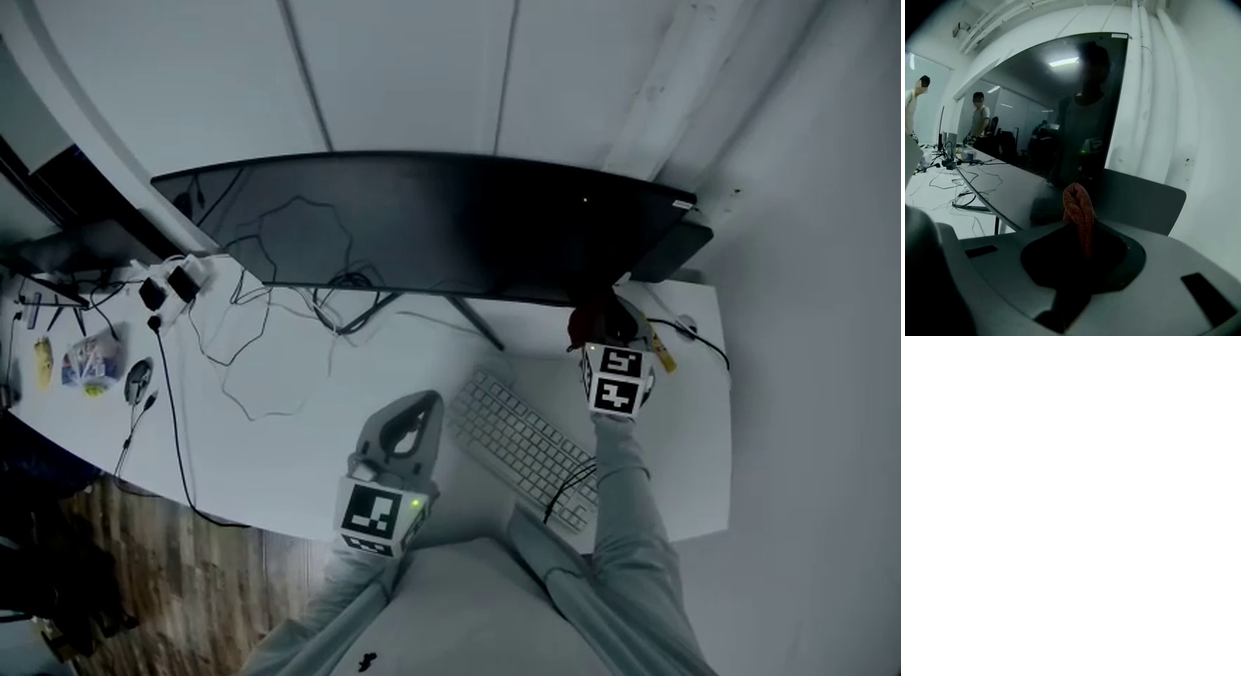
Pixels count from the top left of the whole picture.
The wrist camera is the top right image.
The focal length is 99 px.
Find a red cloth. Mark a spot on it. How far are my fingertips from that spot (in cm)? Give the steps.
Where the fingertips would meet: at (1081, 216), depth ≈ 10.7 cm
Red cloth: at (1078, 206), depth ≈ 9.5 cm
Forward = object depth − fingertip depth = 9.5 − 10.7 = -1.2 cm
Right of the fingertips ≈ -0.2 cm
Down from the fingertips ≈ -1.7 cm
Straight-line distance = √(forward² + right² + down²) = √((-1.2)² + (-0.2)² + (-1.7)²) = 2.1 cm
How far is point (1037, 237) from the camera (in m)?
0.061
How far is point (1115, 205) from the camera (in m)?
0.210
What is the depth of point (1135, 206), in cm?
20.1
